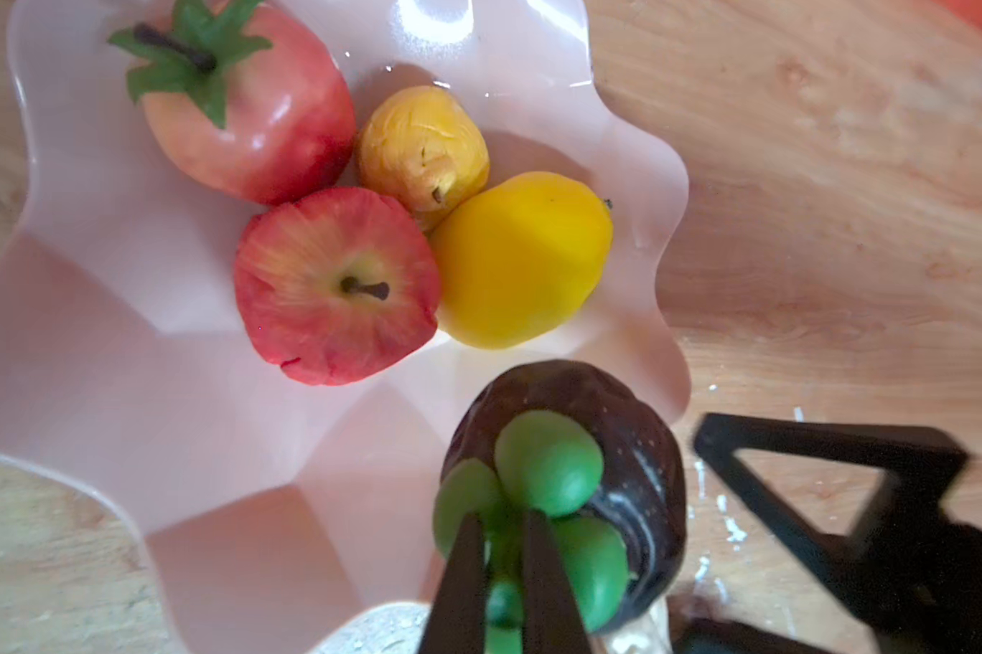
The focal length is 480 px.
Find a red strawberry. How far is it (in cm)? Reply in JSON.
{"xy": [262, 115], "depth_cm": 14.3}
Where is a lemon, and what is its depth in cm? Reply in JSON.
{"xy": [517, 257], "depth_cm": 18.6}
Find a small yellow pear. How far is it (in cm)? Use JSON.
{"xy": [421, 146], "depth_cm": 18.2}
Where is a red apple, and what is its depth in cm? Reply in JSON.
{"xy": [336, 287], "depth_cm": 14.9}
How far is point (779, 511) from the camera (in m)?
0.187
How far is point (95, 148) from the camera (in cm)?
14.2
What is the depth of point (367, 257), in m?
0.153
